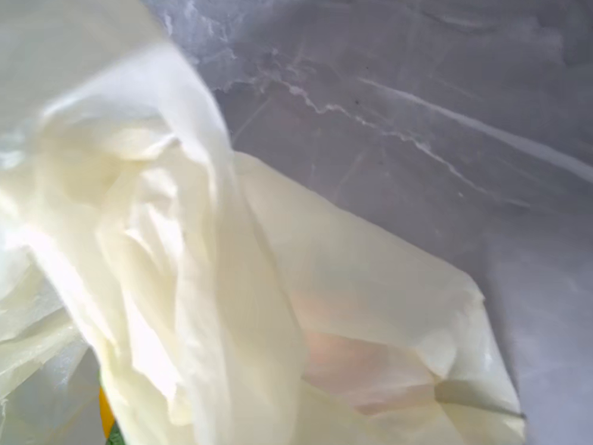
Q: Give an estimate of the distance between the point at (577, 265) and the point at (565, 101). I need it in m.
A: 0.059 m
Q: For this image, is the camera closer to the point at (527, 237) or not, when compared with the point at (388, 186)?
A: yes
Q: Which is closer: the point at (242, 5), the point at (502, 46)?
A: the point at (502, 46)
Q: How far is the point at (576, 88) from me, looking through this camera, in m?
A: 0.173 m
Q: How far back from the lens is the point at (565, 101), in m?
A: 0.175 m
